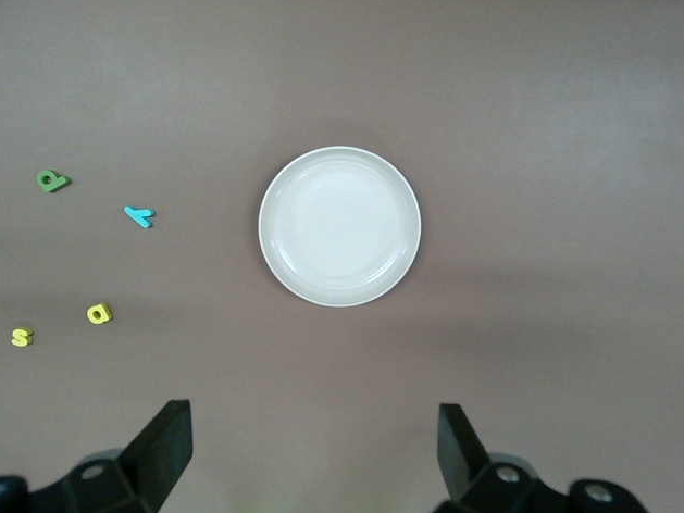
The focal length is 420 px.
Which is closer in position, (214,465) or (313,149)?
(313,149)

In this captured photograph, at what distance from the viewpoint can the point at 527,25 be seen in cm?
49.2

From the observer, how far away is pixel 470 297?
56.2 centimetres

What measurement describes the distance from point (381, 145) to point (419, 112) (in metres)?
0.060

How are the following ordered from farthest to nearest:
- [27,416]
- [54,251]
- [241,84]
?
[27,416] → [54,251] → [241,84]

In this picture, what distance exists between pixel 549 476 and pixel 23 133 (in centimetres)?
85.5

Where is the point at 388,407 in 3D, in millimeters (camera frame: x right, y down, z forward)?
(67, 214, 596)

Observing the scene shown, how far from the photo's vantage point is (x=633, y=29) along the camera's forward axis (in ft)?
1.623

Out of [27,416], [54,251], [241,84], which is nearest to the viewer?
[241,84]

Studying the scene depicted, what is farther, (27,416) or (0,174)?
(27,416)

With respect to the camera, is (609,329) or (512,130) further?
(609,329)

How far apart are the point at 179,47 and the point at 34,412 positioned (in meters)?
0.534

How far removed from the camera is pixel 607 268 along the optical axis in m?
0.557

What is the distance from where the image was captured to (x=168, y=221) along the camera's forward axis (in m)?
0.535

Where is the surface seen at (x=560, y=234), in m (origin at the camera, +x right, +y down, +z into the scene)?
(0.287, -0.029, 0.546)

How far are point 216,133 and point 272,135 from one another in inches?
2.65

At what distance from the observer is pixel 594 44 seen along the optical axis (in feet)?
1.631

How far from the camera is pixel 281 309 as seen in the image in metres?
0.563

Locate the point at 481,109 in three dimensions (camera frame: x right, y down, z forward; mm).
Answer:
(170, -180, 511)

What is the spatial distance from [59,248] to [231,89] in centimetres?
30.1

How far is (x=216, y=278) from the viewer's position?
1.814 ft

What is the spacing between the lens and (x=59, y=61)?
49.3 centimetres

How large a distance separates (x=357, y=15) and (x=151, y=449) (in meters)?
0.503
